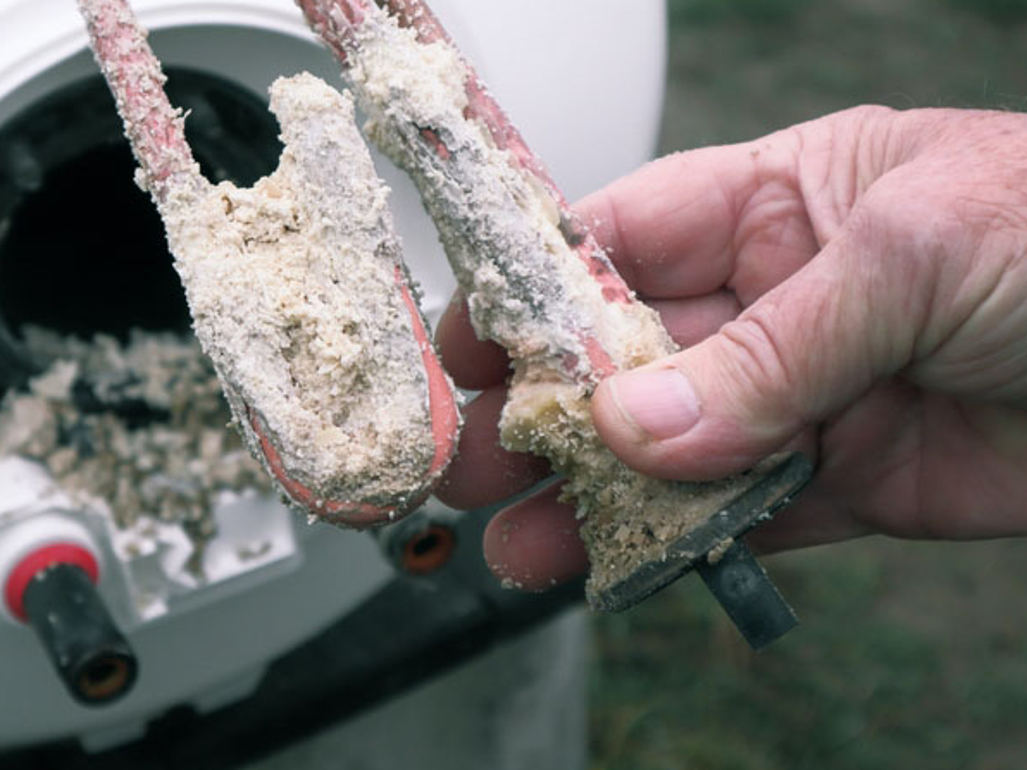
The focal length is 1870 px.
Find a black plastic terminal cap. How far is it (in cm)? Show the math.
Pixel: (726, 557)
Endpoints: (605, 610), (814, 469)
Apparent span = √((814 - 605)² + (610 - 469)²) = 252 px
True span ≈ 4.6 cm
Distance = focal length × true span / apparent span = 1870 × 4.6 / 252 = 34.1 cm
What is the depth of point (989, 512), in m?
0.44
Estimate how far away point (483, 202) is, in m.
0.34
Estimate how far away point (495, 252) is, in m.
0.35
